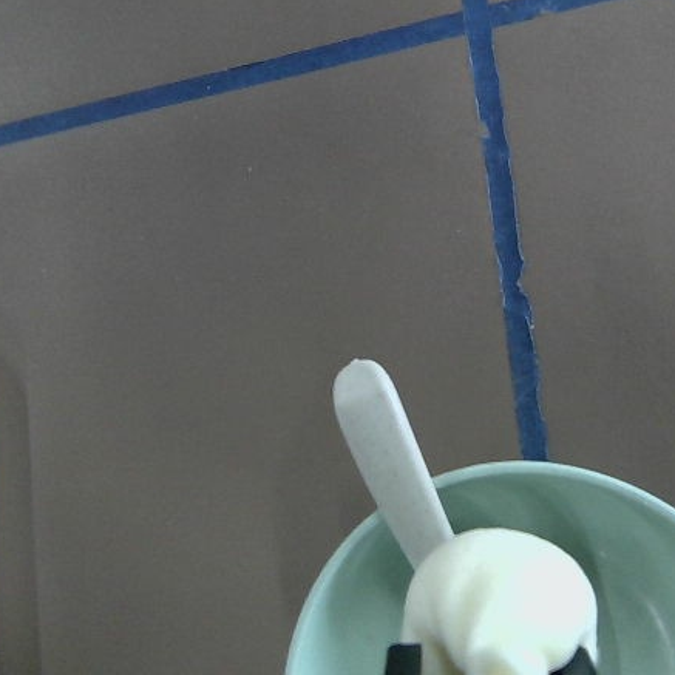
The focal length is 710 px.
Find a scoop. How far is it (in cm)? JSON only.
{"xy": [371, 416], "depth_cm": 21.9}
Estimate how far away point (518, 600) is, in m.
0.153
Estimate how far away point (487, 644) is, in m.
0.144
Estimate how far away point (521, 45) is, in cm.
26.9
